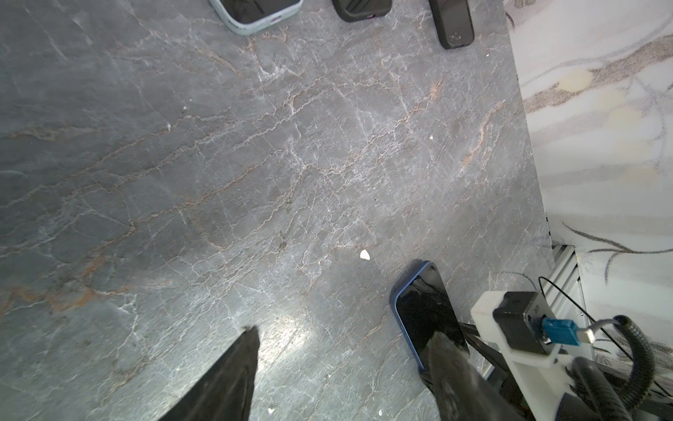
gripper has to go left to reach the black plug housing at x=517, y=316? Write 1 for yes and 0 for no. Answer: 0
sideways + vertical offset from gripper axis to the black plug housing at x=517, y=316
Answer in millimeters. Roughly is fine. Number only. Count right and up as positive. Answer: [124, -52]
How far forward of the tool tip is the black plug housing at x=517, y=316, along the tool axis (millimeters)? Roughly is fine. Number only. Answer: 54
